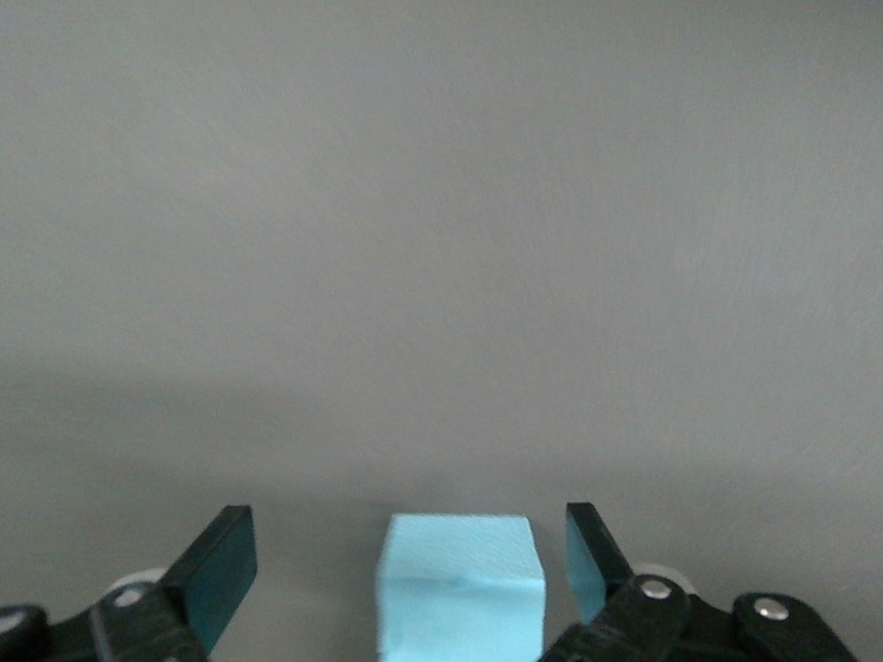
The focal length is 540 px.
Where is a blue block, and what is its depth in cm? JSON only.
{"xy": [458, 588], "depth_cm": 18.3}
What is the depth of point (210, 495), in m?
0.236
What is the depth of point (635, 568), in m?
0.223
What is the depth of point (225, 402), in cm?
23.6
